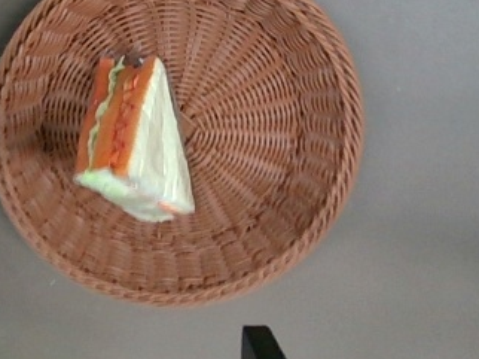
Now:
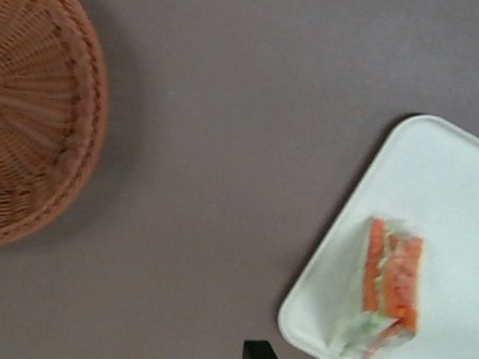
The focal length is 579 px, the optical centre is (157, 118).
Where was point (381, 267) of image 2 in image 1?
out of view
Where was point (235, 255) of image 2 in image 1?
[474, 245]
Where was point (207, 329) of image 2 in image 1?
[448, 325]
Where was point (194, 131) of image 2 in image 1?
[424, 126]
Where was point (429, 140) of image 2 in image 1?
out of view
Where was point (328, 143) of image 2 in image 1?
out of view
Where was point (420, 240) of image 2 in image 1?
out of view
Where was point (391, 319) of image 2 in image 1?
out of view
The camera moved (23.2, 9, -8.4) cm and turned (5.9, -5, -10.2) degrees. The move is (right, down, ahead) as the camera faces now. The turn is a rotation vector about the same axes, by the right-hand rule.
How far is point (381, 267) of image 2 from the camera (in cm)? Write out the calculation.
In image 1: out of view, so can't triangulate
Depth by eye ≈ 53.8 cm
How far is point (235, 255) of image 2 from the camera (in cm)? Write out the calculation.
In image 1: (474, 245)
Lens distortion: small
Without the rotation = (474, 245) rotated by (-5.9, 5, 10.2) degrees = (519, 382)
Disparity in x = 519 − 235 = 284 px
Pixels from centre = 519 − 157 = 362 px
Depth = (focal length × move right − pixels from centre × move ahead) ÷ disparity = (579 × 23.2 − 362 × (-8.4)) ÷ 284 = (13432.8 − (-3040.8)) ÷ 284 = 16473.6 ÷ 284 = 58.0 cm
